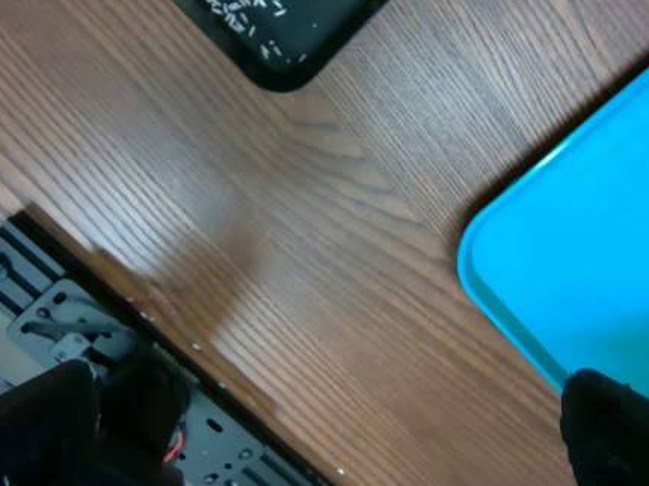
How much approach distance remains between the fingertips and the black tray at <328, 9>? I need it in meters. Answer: around 0.26 m
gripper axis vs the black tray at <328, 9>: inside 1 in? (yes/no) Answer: no
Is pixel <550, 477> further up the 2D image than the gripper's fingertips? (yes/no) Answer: no
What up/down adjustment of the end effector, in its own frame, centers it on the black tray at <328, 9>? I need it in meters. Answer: up by 0.05 m
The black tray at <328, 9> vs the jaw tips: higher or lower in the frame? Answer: higher
